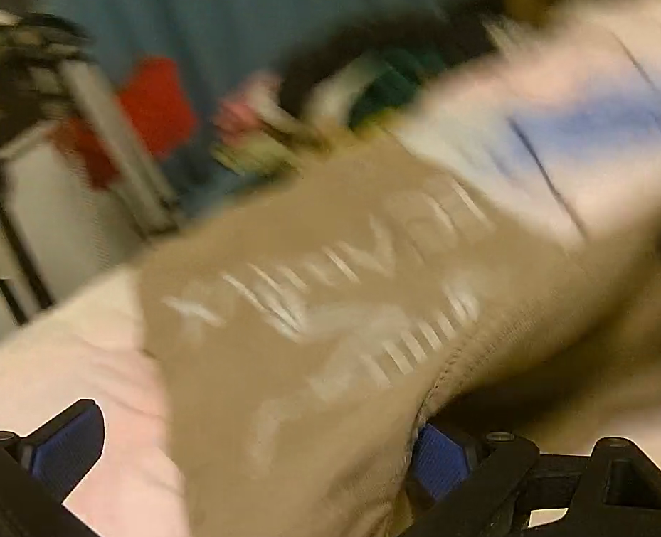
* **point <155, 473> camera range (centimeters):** 26.8
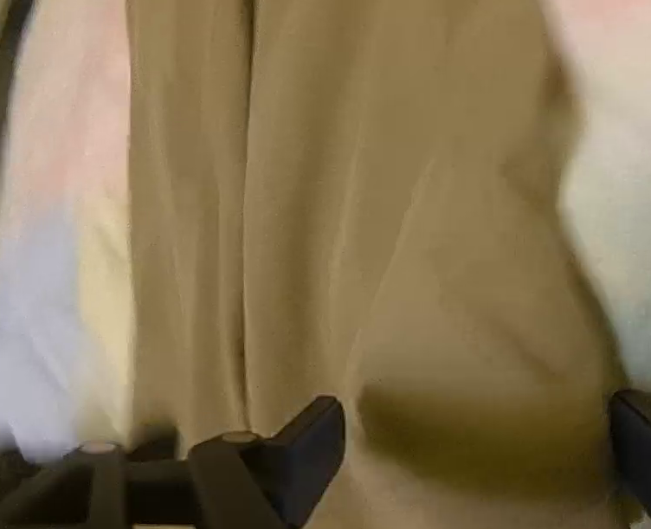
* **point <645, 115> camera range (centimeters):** 14.5
